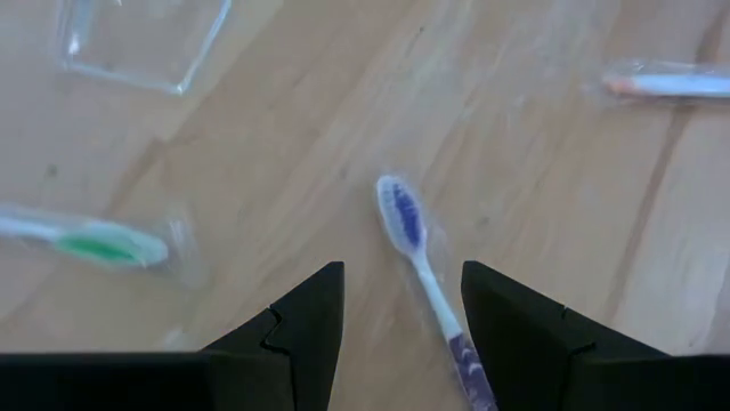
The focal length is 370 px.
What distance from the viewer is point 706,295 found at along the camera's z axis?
161 millimetres

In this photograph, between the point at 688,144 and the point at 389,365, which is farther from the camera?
the point at 688,144

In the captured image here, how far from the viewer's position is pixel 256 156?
0.478 ft

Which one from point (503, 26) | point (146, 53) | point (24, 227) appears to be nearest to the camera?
point (24, 227)

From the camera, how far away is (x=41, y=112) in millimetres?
137

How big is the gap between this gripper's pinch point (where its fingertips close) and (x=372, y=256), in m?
0.035

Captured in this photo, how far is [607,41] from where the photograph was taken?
7.30 inches

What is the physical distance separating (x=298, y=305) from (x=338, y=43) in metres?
0.127

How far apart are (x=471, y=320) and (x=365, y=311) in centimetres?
5.0

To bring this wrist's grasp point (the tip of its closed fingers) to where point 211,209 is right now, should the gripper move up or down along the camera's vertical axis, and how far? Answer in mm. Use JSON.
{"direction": "up", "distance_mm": 19}

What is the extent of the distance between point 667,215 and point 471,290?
0.131 m

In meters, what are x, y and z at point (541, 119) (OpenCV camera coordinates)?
(0.080, -0.041, 0.169)

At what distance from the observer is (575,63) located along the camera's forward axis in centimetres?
17.9

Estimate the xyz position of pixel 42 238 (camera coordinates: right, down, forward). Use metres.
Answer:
(-0.113, 0.010, 0.126)

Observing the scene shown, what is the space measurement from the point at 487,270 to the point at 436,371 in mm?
59

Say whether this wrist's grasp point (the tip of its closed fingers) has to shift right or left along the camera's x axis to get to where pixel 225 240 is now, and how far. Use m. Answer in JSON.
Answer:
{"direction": "left", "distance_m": 0.063}

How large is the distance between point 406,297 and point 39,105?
0.156 metres

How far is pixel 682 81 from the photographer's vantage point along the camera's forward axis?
0.179 m

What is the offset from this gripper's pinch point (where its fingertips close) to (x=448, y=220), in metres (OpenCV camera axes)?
(0.023, -0.014, 0.042)

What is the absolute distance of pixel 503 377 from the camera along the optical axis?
0.269ft

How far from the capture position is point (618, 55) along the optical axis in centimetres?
18.5

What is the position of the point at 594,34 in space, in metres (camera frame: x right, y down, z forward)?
(0.115, -0.088, 0.185)

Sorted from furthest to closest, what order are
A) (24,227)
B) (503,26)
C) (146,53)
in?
1. (503,26)
2. (146,53)
3. (24,227)

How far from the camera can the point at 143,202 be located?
135mm

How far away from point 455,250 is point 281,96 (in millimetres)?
95

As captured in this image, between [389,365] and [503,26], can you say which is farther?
[503,26]
